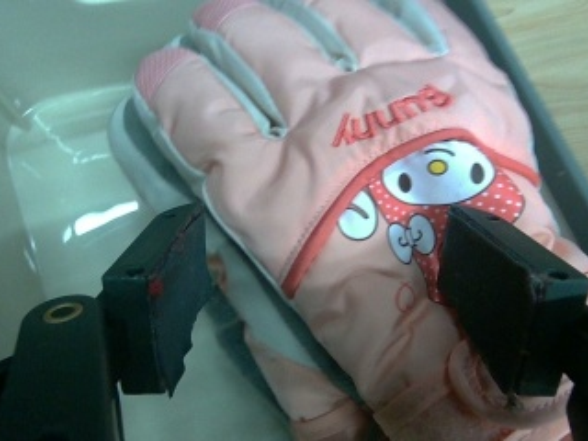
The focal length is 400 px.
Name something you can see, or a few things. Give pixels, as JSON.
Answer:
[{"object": "pink padded ski glove", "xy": [331, 184]}]

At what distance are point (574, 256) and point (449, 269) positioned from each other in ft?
0.11

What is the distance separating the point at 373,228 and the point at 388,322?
0.078 ft

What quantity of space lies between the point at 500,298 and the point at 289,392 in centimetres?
7.4

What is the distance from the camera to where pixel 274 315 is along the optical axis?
0.11m

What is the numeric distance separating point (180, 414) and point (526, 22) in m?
0.33

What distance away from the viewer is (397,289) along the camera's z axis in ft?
0.32

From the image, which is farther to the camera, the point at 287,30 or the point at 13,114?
the point at 13,114

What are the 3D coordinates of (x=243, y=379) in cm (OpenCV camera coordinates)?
(-2.1, 6.7, 16.7)

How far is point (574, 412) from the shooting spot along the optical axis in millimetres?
64

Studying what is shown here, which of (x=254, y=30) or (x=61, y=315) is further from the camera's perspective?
(x=254, y=30)

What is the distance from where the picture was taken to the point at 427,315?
0.298 feet

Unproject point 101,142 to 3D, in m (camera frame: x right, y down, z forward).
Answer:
(-0.089, -0.036, 0.182)

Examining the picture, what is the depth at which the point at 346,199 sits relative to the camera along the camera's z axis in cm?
10.1

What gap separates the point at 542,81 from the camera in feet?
0.90

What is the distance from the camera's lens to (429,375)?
9.2 centimetres

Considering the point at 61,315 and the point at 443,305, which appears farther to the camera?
the point at 443,305

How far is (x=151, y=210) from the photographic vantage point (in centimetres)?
17.9
